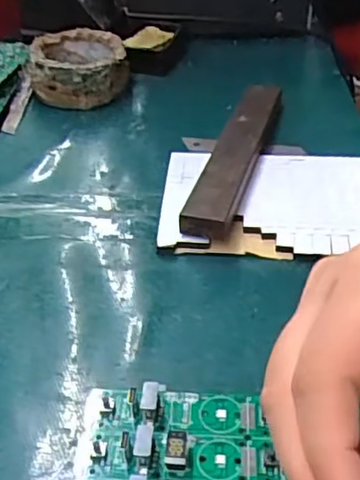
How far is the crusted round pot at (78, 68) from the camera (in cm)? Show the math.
Edges: (27, 68), (130, 68)
Physical span ≈ 9.2 cm
Span in the image = 130 − 27 = 103 px
Focal length ≈ 620 px
Distance from the camera = focal length × physical span / span in the image = 620 × 9.2 / 103 = 55.4 cm
